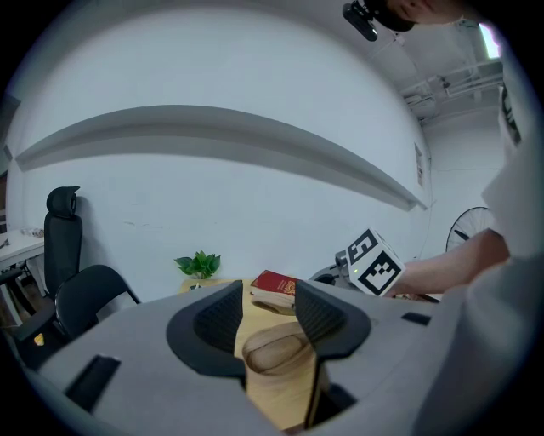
Depth of the box near x=274, y=283 from the viewer? -> about 0.570 meters
the depth at the surface at x=186, y=135? -> about 0.497 meters
does the surface at x=321, y=162 sit closer to the lens than the surface at x=302, y=298 does
Return a boolean. -> false
Estimate the real-world distance between the box near x=274, y=283 and the surface at x=186, y=135. -> about 0.833 meters
Tell me the distance between the surface at x=321, y=162 and the surface at x=257, y=134. -> about 0.422 meters
camera to the surface at x=354, y=134 distance pls -> about 0.615 meters
what's the real distance the surface at x=297, y=238 to the surface at x=346, y=145 -> about 0.600 meters
Determine whether the surface at x=297, y=238 or the surface at x=257, y=134 is closer to the camera. -> the surface at x=257, y=134
